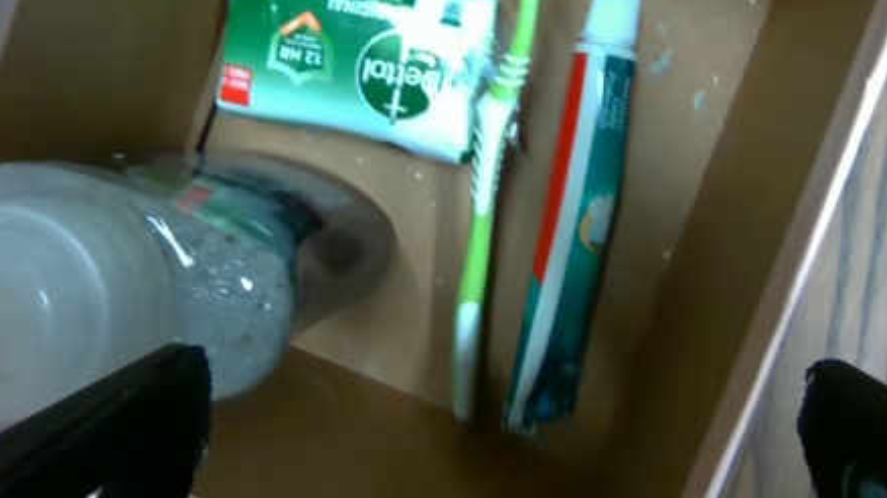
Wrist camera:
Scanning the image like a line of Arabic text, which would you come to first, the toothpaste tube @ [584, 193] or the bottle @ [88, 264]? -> the toothpaste tube
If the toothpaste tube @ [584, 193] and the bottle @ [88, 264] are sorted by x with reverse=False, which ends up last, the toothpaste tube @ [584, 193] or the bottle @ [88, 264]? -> the toothpaste tube
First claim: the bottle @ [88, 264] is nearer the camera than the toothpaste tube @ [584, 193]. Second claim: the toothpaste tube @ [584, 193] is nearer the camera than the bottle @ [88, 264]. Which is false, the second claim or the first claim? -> the second claim
